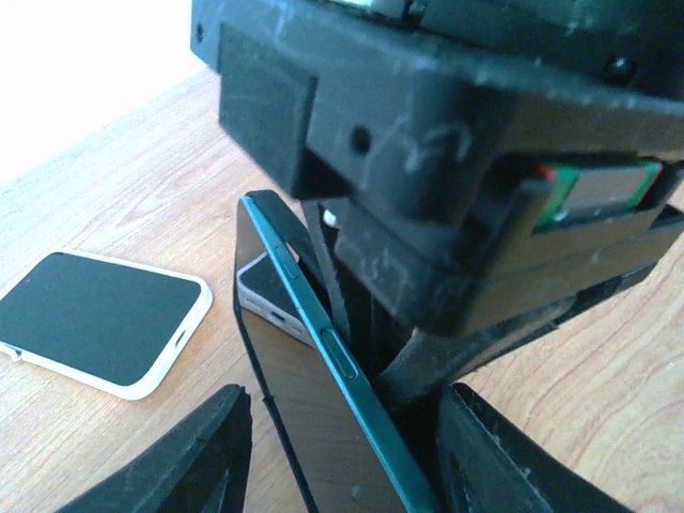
Camera-wise, the spot at pixel 148,428 or the spot at pixel 306,332, which is closer?
The spot at pixel 306,332.
How much distance separates the camera from the spot at pixel 263,379, in centimetres? No need to be exact. Spell it out.
Twenty centimetres.
Find the distance between the spot at pixel 306,347 and the camera. Measure in centimetres. No need to be exact. Spell it out.
Twelve centimetres.
How far is the spot at pixel 278,215 from where the picture was taken, in centimetres? No need to be exact. Spell it out.
Sixteen centimetres.
How far is the spot at pixel 362,300 to the spot at pixel 263,379, in centimetres? No need to be exact. Spell it out.
Eleven centimetres.
Which one's nearer, the spot at pixel 362,300 or the spot at pixel 185,323?
The spot at pixel 362,300.
